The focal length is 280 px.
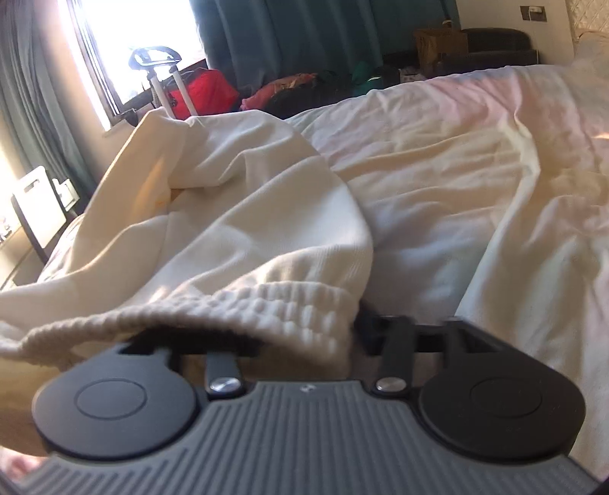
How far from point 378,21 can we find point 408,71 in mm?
335

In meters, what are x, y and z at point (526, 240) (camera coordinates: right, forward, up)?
(0.166, 0.173, 0.002)

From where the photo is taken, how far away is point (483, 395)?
0.05 metres

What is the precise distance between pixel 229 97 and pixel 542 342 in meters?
1.32

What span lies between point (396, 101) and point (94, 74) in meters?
1.91

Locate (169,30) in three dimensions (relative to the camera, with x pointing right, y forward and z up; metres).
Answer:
(-0.831, 1.161, 1.255)

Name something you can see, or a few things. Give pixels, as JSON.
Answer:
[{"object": "draped hem", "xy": [267, 305]}]

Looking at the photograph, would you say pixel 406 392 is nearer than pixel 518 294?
Yes

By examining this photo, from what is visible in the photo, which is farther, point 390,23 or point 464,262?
point 390,23

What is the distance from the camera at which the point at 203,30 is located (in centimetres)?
108.7

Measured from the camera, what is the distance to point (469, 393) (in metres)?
0.05

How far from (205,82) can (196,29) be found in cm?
40.4

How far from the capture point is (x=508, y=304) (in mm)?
147

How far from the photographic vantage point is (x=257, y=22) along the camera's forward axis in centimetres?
109.7

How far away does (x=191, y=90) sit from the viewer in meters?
1.06

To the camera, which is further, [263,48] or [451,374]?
[263,48]

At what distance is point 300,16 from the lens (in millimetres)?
1115

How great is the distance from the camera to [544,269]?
15.5 cm
